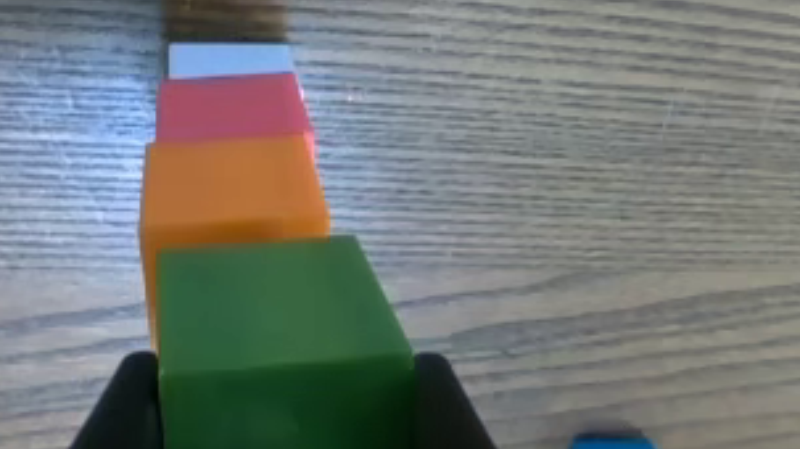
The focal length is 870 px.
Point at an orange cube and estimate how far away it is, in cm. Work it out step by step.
Position in the image: (233, 191)
Opposite edges: (140, 238), (327, 227)
Span in the image = sqrt((327 - 140)**2 + (238 - 227)**2) = 187 px
Real span ~ 2.5 cm
Distance = focal length * real span / span in the image = 870 * 2.5 / 187 = 11.6 cm
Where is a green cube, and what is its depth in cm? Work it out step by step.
Position in the image: (286, 352)
Opposite edges: (162, 410), (409, 389)
Span in the image = sqrt((409 - 162)**2 + (410 - 389)**2) = 248 px
Real span ~ 2.5 cm
Distance = focal length * real span / span in the image = 870 * 2.5 / 248 = 8.8 cm
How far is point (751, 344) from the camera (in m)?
0.242
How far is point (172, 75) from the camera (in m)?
0.176
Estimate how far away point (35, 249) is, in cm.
20.2
